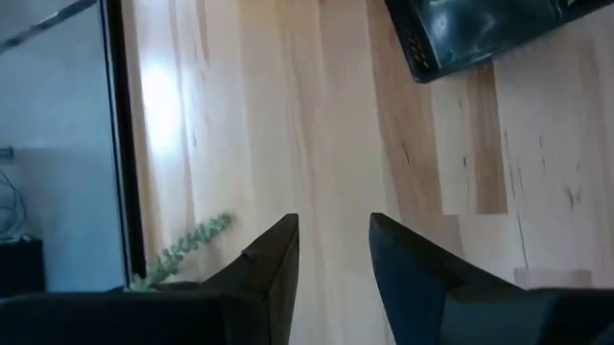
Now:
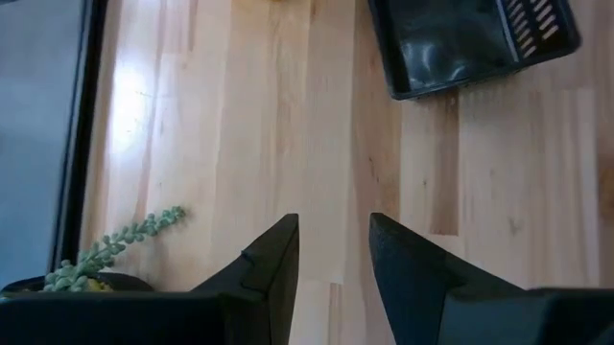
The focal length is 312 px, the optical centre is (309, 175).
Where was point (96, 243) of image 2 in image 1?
[158, 257]
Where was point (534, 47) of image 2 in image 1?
out of view
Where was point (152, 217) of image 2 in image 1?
[201, 226]
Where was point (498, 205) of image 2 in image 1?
[551, 175]
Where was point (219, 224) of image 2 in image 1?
[263, 226]
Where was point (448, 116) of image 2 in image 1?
[482, 85]
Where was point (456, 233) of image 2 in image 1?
[505, 211]
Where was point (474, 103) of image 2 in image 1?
[511, 65]
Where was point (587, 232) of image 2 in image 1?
out of view
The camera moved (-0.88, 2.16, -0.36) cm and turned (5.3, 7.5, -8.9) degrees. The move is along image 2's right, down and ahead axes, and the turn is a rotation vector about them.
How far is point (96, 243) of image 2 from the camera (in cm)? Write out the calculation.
Match in image 1: (158, 257)
Lens distortion: small
Corrected for the turn = (158, 257) rotated by (-5.3, -7.5, 8.9) degrees = (84, 266)
Parallax in y = 266 - 243 = 23 px
Pixels from centre = 266 - 175 = 91 px
Depth = (focal length * move down - pixels from centre * move ahead) / parallax = (312 * 2.16 - 91 * (-0.36)) / 23 = (673.92 - (-32.76)) / 23 = 706.68 / 23 = 30.7 cm
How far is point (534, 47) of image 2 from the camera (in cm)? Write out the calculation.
Match in image 1: out of view, so can't triangulate
Estimated depth: about 21.8 cm
